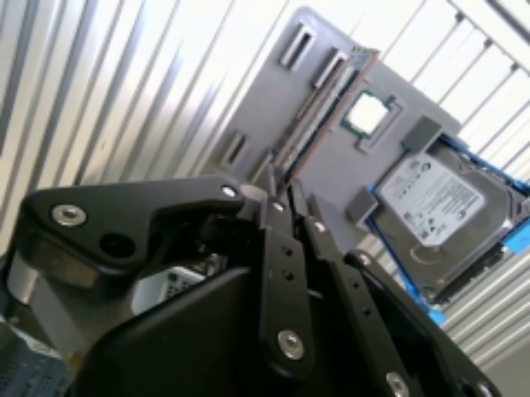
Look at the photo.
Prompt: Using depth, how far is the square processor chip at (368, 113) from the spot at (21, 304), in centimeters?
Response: 30.2 cm

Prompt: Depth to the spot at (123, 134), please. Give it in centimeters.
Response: 32.7 cm

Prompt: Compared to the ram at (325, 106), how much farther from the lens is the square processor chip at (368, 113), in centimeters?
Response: 16.8 cm

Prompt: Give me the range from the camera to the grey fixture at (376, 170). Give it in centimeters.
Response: 35.3 cm

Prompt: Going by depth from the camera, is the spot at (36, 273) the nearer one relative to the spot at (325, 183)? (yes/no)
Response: yes

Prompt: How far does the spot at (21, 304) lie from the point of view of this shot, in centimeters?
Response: 7.1 cm

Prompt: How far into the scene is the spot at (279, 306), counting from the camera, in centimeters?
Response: 7.1 cm

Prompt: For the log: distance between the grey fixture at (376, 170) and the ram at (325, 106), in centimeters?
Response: 23.2 cm

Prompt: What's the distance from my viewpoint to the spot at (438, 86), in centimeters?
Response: 31.9 cm

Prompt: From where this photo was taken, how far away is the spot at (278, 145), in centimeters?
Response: 33.1 cm

